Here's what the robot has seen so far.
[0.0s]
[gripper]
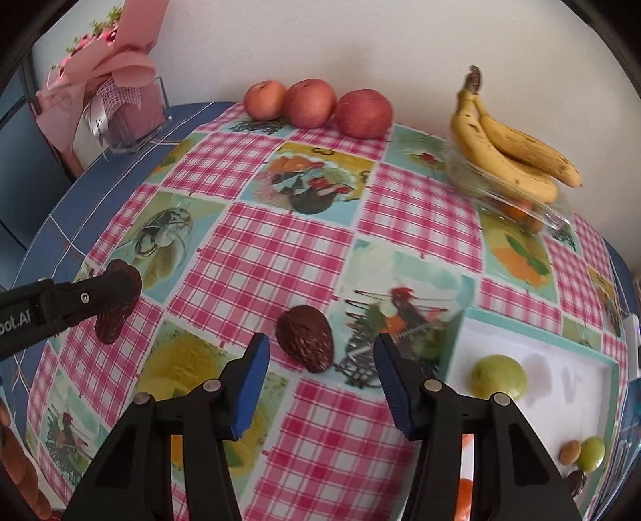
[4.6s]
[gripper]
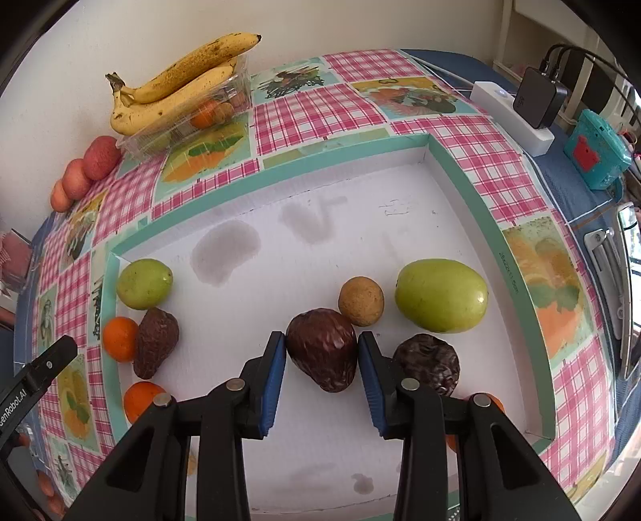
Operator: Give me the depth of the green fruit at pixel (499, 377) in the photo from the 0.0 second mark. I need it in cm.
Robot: Looks like 11.5 centimeters.
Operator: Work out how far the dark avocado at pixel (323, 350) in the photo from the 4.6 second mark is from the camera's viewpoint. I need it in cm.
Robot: Looks like 10.8 centimeters.
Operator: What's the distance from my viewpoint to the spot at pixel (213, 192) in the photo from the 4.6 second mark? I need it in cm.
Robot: Somewhere near 15.7 centimeters.
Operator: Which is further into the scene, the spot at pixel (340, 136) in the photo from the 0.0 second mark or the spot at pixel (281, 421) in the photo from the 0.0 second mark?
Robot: The farther one is the spot at pixel (340, 136) in the photo from the 0.0 second mark.
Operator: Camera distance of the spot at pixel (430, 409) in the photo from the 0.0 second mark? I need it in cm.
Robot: Around 7.0 centimeters.
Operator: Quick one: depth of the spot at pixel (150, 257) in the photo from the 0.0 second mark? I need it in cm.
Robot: 19.7 centimeters from the camera.
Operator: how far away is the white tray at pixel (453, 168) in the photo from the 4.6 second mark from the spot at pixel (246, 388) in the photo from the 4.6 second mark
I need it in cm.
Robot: Estimated: 17.4 centimeters.
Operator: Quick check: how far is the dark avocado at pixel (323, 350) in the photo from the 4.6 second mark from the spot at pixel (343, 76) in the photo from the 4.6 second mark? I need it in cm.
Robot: About 32.6 centimeters apart.
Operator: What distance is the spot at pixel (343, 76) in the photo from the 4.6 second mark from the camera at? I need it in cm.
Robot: Approximately 24.4 centimeters.
